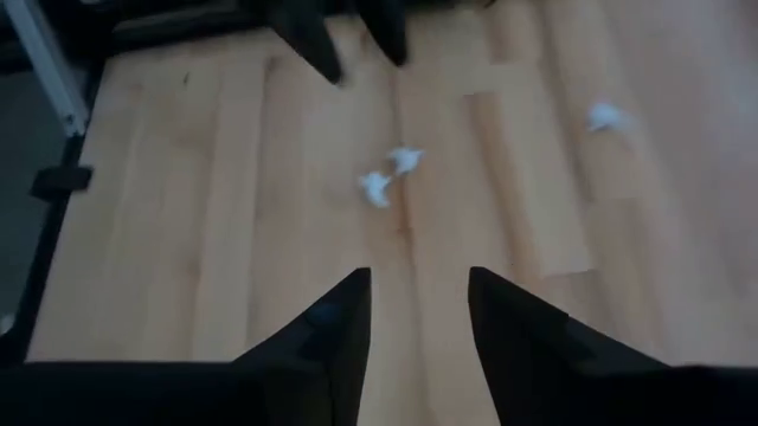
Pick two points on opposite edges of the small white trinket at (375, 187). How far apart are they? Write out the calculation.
Real span ≈ 3.0 cm
Edges: (375, 172), (375, 205)
Apparent span = 205 − 172 = 33 px
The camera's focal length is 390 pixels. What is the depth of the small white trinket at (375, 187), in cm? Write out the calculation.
Distance from the camera = focal length × real span ÷ apparent span = 390 × 3.0 ÷ 33 = 35.5 cm
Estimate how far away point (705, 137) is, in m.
0.312
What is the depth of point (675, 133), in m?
0.318
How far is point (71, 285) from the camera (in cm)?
33.9
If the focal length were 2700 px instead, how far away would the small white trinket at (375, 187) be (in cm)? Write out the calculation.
Distance from the camera = focal length × real span ÷ apparent span = 2700 × 3.0 ÷ 33 = 245.5 cm
